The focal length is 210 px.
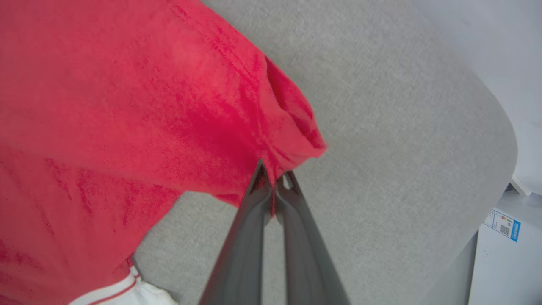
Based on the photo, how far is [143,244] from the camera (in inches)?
7.42

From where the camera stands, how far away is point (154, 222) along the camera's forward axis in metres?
0.186

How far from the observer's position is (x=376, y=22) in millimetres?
188

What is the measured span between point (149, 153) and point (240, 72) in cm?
10.0

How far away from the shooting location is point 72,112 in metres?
0.156

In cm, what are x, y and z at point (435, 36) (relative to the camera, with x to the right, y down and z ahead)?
(17.2, -11.8, 20.5)

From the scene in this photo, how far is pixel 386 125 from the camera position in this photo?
0.673 ft

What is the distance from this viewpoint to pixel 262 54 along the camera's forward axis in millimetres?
165

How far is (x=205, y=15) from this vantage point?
0.159 meters

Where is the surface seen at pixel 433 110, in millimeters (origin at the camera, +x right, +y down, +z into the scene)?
(176, -43, 215)

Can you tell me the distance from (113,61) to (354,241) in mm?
281

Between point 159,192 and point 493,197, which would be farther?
point 493,197

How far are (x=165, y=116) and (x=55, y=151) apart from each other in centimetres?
9.4

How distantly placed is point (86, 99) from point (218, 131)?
105 millimetres

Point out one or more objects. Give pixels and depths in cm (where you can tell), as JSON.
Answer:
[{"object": "garment", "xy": [127, 106], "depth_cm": 16.2}, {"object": "blue label", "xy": [503, 224]}]

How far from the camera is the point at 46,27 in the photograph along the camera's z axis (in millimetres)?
144
